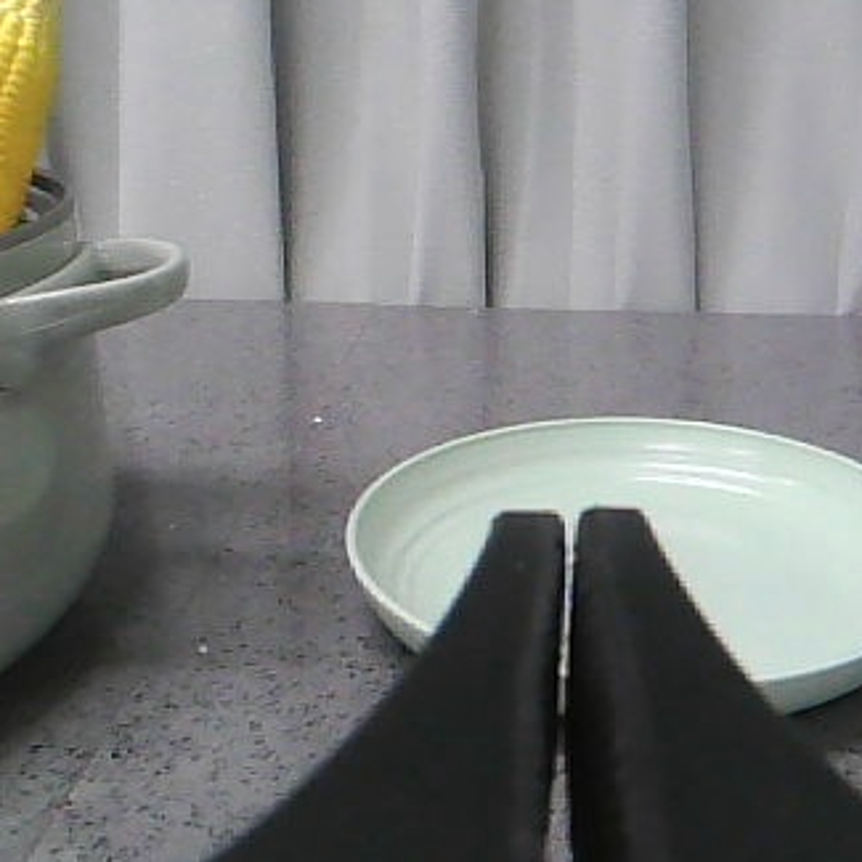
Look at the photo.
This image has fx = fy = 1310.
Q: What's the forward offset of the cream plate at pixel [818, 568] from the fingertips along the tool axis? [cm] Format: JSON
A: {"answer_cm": 27.9}
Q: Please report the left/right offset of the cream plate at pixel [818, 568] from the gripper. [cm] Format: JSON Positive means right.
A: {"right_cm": 8.4}
